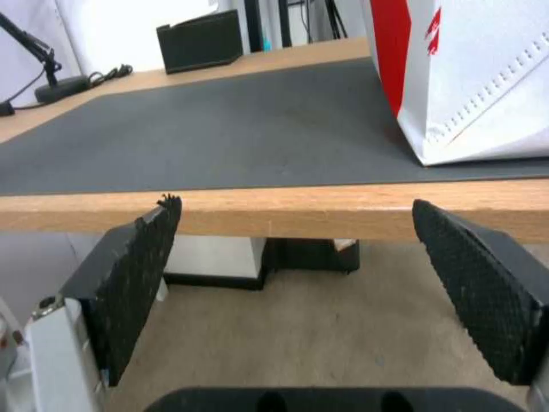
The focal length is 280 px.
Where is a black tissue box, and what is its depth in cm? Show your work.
Pixel: (203, 42)
Edges: (162, 52), (240, 34)
Size in pixels = sqrt((240 - 162)^2 + (52 - 34)^2) = 80 px
Real size: about 22.0 cm
Depth = focal length * real size / size in pixels = 280 * 22.0 / 80 = 77.0 cm
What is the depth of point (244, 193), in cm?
26.3
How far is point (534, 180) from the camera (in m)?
0.205
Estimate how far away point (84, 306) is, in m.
0.073
